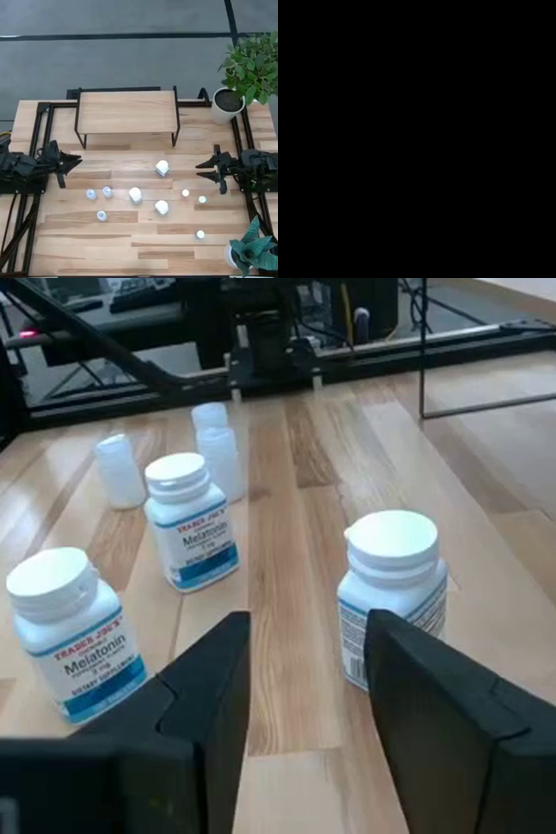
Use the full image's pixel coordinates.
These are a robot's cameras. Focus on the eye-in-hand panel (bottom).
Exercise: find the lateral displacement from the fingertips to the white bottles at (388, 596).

Estimate: 45 mm right.

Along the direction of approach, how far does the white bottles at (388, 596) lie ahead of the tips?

It's 108 mm.

